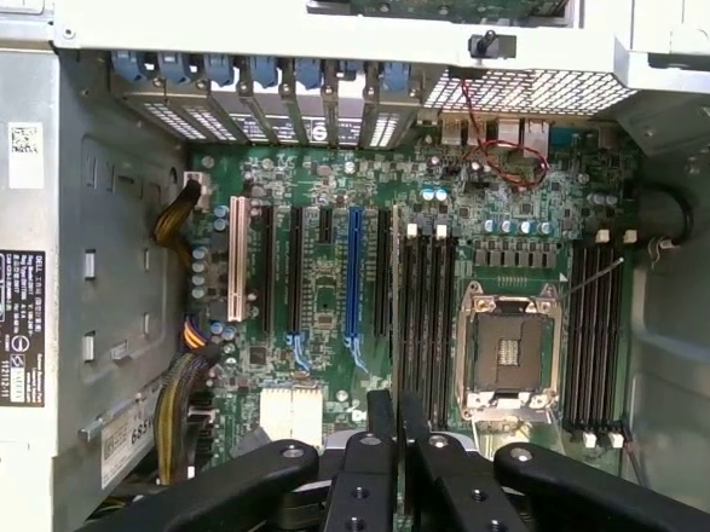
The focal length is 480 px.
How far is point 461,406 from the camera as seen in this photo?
0.35 m

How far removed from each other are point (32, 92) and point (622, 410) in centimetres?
41.6

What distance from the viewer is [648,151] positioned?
0.30m

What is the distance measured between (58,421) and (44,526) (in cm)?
4.7

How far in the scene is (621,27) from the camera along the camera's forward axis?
0.37m

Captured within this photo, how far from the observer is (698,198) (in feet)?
0.97

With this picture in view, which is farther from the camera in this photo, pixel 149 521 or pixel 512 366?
pixel 512 366

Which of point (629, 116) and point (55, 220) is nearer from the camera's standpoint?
point (55, 220)

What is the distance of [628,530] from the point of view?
81mm

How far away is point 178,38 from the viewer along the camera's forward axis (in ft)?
0.61

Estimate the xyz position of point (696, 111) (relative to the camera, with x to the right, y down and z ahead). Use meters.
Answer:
(0.170, -0.077, 0.235)

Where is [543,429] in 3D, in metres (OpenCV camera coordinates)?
(0.142, 0.123, 0.355)

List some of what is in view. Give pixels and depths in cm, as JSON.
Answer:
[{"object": "CPU socket", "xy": [507, 348], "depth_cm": 35.2}]

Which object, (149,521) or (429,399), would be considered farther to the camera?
(429,399)

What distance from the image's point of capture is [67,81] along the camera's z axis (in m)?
0.20

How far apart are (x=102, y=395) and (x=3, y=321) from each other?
64 mm

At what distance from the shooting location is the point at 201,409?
34.2 cm

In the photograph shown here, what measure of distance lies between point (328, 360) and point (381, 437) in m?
0.24
